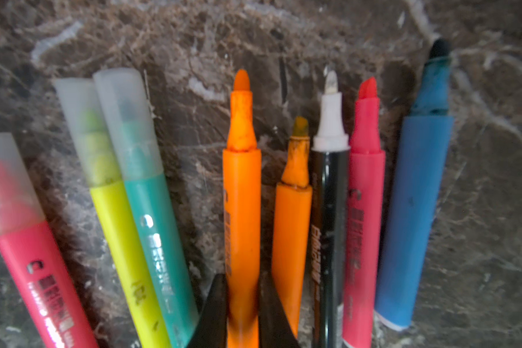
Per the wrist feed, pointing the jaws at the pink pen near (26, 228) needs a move up.
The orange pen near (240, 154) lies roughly 63 mm from the fingertips.
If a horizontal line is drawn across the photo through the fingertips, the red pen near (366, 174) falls above it.
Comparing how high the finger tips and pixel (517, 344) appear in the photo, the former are higher.
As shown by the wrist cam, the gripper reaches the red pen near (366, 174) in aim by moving up.
